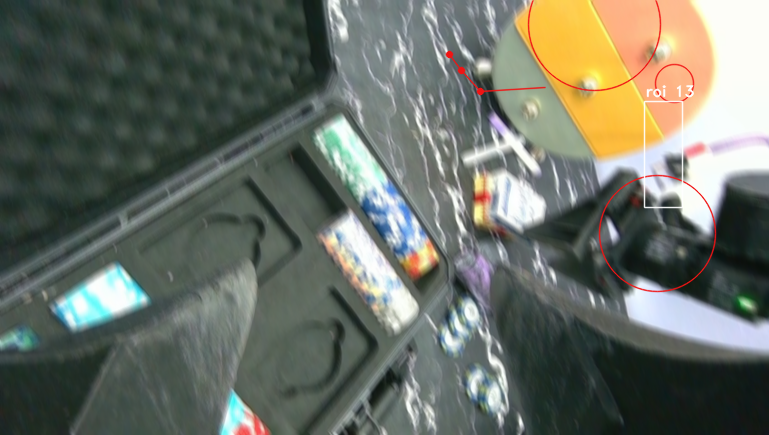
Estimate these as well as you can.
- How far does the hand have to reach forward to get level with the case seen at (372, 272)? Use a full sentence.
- Along the gripper's pointing direction, the case seen at (372, 272) lies ahead of the fingertips by 3.5 inches.
